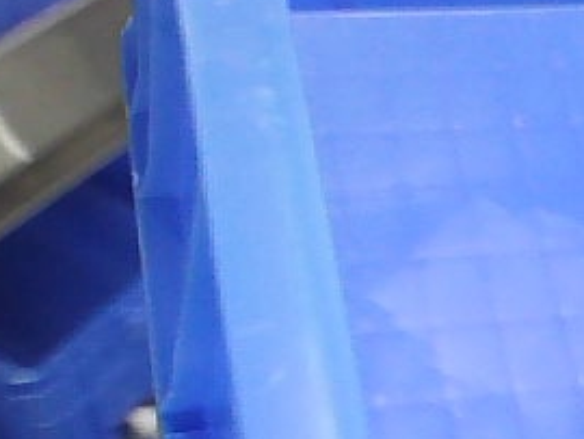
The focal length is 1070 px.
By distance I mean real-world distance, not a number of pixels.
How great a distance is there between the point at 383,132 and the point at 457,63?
0.039 m

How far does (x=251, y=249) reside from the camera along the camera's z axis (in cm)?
11.1

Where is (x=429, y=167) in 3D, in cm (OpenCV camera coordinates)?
(4.4, -1.6, 33.8)

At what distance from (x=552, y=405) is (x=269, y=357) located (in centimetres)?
21.8

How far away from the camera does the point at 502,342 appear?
1.023ft

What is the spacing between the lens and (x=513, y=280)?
32.3cm

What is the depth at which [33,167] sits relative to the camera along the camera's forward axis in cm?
51.3

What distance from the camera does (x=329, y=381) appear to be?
10.5 cm

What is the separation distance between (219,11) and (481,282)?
211 millimetres

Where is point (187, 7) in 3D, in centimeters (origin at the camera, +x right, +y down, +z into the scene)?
(-1.3, -2.5, 13.0)

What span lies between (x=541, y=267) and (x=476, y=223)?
0.024 meters

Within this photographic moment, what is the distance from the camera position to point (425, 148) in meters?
0.340

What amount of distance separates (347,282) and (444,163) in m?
0.050

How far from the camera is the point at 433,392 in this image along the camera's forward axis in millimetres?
300

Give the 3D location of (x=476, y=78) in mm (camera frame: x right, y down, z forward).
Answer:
(62, -47, 356)

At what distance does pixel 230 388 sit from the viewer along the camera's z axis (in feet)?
0.379

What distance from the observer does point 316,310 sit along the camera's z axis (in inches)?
4.29
